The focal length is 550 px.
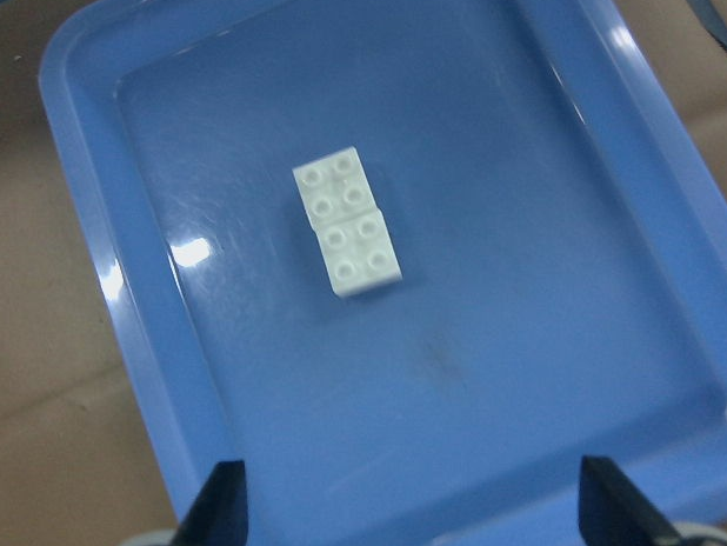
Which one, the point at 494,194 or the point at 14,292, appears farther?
the point at 14,292

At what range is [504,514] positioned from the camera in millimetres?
242

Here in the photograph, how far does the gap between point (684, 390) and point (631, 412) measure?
0.03m

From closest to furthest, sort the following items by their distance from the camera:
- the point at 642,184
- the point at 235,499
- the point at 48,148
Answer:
the point at 235,499 → the point at 642,184 → the point at 48,148

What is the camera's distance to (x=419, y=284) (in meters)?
0.27

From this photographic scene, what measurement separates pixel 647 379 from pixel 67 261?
29.4 cm

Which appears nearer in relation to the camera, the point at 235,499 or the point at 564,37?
the point at 235,499

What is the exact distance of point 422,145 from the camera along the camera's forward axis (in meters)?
0.28

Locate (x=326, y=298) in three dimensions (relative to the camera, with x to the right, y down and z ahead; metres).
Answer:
(-0.018, 0.012, 0.270)

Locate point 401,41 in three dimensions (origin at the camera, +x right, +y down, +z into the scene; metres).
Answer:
(0.020, -0.121, 0.287)

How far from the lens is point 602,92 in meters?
0.26

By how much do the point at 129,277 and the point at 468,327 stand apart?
6.24 inches

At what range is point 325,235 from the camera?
0.25 metres

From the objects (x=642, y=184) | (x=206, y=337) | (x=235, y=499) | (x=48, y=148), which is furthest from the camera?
(x=48, y=148)

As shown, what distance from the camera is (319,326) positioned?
0.878 feet

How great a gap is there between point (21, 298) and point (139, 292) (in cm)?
8.8

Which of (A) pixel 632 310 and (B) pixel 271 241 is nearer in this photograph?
(A) pixel 632 310

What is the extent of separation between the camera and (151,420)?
23.7 cm

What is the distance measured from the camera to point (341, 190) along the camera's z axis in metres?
0.26

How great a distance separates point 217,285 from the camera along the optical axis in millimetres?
277

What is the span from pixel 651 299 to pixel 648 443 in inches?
2.52

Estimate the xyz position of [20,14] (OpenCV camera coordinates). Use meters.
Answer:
(-0.202, -0.152, 0.323)

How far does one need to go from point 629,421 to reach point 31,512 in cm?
29.1
